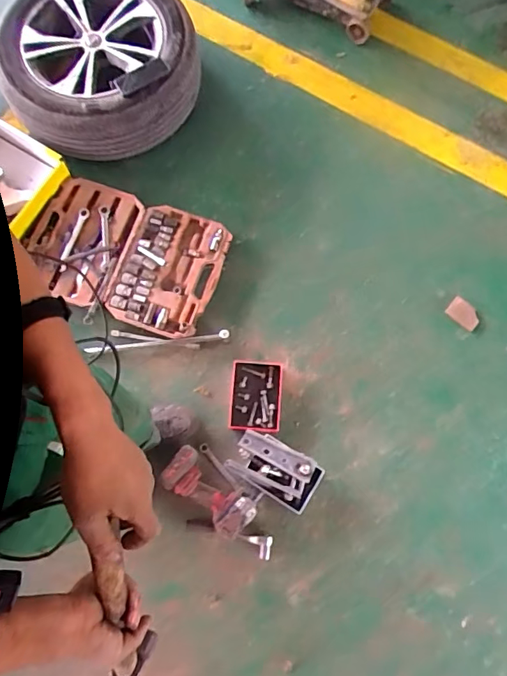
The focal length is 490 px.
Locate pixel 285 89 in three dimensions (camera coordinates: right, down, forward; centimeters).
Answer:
(10.5, -81.0, 159.7)

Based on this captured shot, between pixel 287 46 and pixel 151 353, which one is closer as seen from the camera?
pixel 151 353

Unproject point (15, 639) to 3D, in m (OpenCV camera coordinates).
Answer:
(-0.229, 0.289, 0.471)

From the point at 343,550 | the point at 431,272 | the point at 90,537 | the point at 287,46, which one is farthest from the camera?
the point at 287,46

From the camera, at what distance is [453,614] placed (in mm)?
1282

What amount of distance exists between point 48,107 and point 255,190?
2.068ft

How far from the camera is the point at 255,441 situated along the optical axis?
4.353ft

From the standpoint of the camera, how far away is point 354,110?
162.0cm

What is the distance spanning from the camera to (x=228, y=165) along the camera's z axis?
1.51 m

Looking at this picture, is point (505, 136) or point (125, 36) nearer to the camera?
point (125, 36)

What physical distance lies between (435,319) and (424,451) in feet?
1.28

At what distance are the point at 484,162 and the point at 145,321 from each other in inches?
46.12

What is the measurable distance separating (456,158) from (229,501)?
1.26 meters

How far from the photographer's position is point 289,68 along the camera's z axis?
1656mm

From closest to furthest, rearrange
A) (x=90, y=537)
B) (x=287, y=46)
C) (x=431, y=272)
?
1. (x=90, y=537)
2. (x=431, y=272)
3. (x=287, y=46)

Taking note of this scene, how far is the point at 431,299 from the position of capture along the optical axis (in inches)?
58.06

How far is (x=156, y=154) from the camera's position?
4.964ft

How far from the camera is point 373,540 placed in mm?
1333

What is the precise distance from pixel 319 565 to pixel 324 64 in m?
1.55

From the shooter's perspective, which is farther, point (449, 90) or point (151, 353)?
point (449, 90)

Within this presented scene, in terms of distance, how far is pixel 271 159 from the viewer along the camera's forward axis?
1.53m

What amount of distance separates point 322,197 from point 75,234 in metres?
0.76

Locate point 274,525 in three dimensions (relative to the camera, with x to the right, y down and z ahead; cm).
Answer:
(5.7, 51.1, 133.7)
